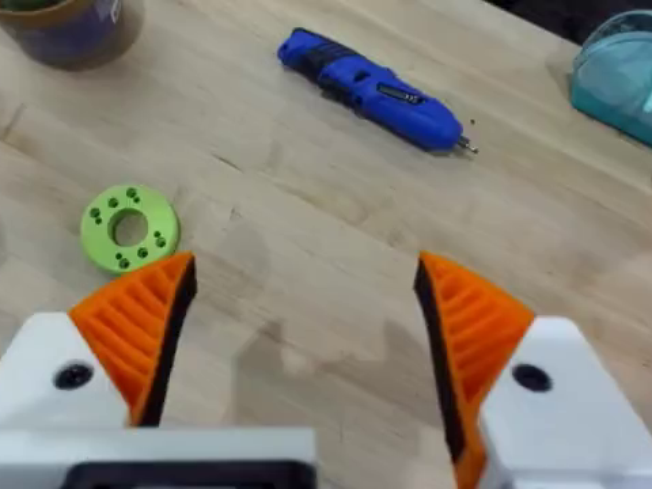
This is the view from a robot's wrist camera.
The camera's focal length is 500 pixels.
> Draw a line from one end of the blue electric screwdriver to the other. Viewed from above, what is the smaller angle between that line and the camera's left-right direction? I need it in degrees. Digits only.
34
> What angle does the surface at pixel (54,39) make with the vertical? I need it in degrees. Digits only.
4
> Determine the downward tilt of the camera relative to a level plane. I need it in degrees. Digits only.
75
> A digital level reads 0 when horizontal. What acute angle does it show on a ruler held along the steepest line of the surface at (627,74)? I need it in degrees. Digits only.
78
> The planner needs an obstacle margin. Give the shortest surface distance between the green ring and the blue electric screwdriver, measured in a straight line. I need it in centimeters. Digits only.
18.9
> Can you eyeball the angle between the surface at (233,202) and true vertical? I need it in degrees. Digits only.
90
